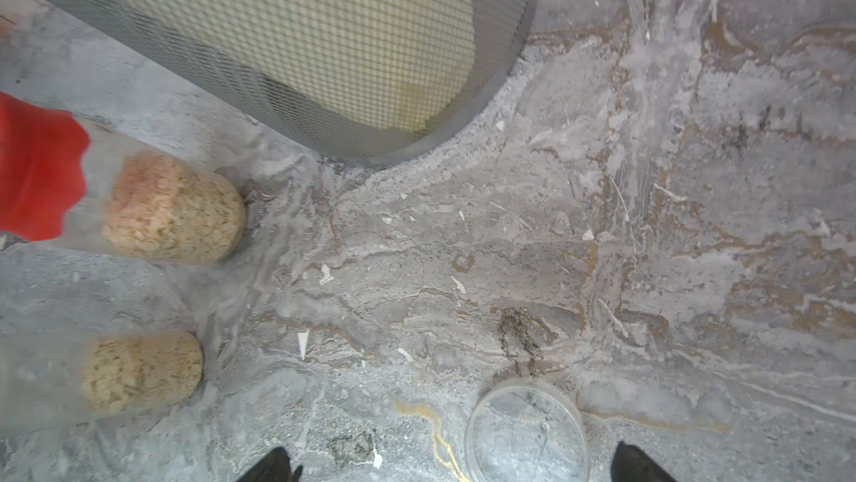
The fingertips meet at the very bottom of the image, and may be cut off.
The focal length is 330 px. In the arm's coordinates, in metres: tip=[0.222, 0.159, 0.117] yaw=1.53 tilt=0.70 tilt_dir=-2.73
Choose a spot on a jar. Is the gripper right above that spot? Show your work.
Jar: at (94, 192)
Spot straight below the gripper: (523, 399)
Offset right in the image ≈ -0.216 m
Offset up in the image ≈ 0.105 m
Image right, in the arm's axes = (cos(yaw), sin(yaw)) = (cos(1.53), sin(1.53)) = (0.041, 0.999)
Image up, in the arm's axes = (-sin(yaw), cos(yaw)) = (-0.999, 0.041)
Move = offset right · image right + offset up · image up = -0.216 · (0.041, 0.999) + 0.105 · (-0.999, 0.041) = (-0.114, -0.211) m
Target = tip + move = (0.222, 0.159) + (-0.114, -0.211) = (0.108, -0.052) m
Length of the move = √((-0.114)² + (-0.211)²) = 0.240 m
Lined up (within 0.02 m)? 0.240 ≥ 0.02, so no
